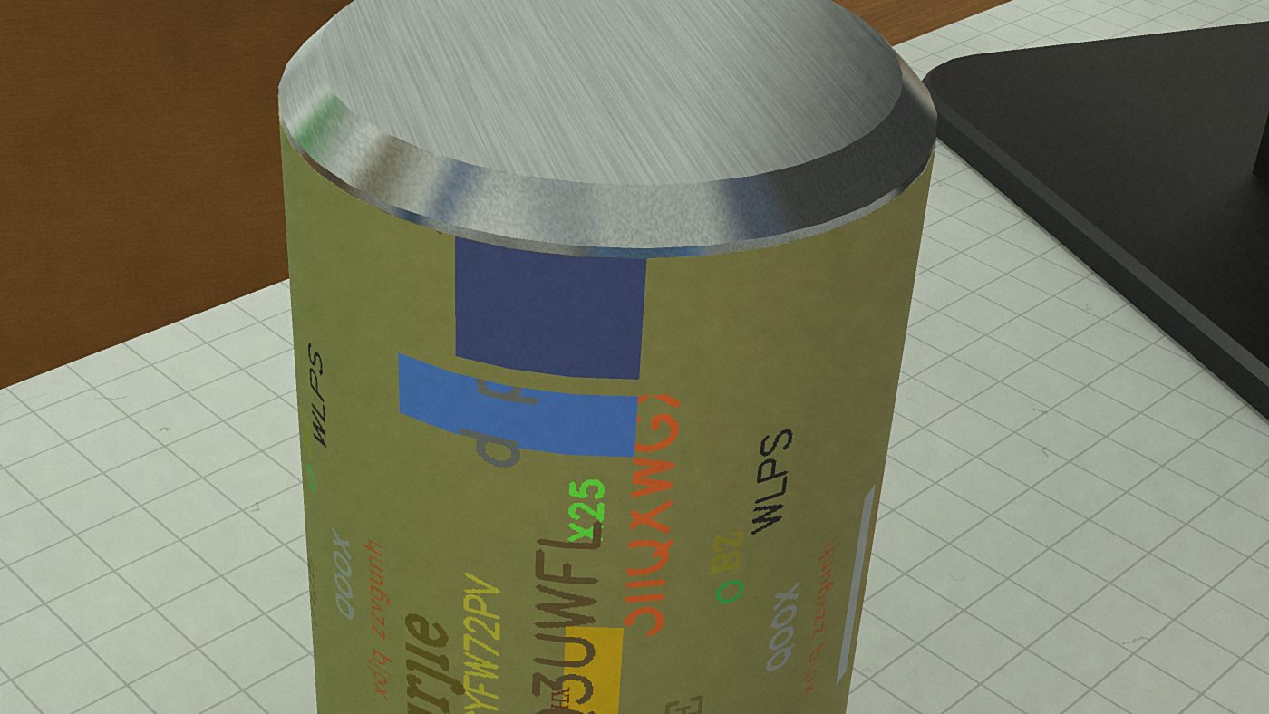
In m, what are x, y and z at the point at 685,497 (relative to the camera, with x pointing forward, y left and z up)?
(0.165, -0.005, -0.013)

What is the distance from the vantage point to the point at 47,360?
128.1cm

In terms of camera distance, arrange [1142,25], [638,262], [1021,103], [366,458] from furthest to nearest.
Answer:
[1142,25] > [1021,103] > [366,458] > [638,262]

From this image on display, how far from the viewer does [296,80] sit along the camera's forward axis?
17.0 centimetres

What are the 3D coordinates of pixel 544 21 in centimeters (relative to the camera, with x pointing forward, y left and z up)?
(18.1, 0.9, 3.5)

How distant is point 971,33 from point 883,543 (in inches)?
9.63

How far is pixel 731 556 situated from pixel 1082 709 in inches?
4.91

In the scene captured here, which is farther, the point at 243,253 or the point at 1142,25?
the point at 243,253

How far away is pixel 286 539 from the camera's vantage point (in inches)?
11.78

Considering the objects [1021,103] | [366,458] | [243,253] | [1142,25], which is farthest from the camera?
[243,253]

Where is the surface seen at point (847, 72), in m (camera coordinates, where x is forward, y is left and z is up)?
(0.173, -0.021, 0.028)

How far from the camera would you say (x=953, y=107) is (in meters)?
0.44

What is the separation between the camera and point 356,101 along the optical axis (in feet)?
0.53

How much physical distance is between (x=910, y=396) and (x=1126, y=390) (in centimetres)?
4.5

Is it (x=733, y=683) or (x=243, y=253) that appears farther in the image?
(x=243, y=253)

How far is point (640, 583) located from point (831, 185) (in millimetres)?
43

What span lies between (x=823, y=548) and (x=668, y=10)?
0.06 m

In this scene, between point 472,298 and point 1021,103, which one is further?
point 1021,103

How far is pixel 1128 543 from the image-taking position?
310 mm

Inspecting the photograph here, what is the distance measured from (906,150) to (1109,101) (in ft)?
0.99

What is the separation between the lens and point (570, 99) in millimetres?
165

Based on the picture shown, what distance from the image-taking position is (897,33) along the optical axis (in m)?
2.17

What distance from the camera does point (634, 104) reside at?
0.16 metres
